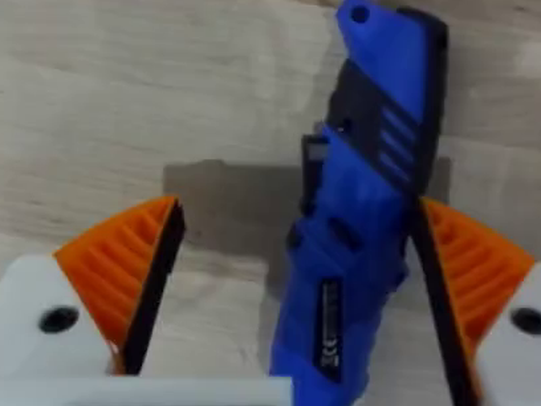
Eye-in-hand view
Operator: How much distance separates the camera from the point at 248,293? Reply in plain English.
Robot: By my estimate, the point at 248,293 is 25.6 centimetres from the camera.
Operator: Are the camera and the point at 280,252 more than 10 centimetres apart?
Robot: yes
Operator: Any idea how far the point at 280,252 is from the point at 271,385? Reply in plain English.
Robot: Taking depth into account, the point at 280,252 and the point at 271,385 are 14.0 centimetres apart.
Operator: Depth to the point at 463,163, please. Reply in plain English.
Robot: The distance from the camera to the point at 463,163 is 22.3 centimetres.
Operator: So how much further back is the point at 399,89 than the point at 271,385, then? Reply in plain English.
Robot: From the camera, the point at 399,89 is more distant than the point at 271,385 by 7.5 centimetres.
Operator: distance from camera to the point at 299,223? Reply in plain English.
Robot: Seen from the camera, the point at 299,223 lies at a depth of 20.9 centimetres.
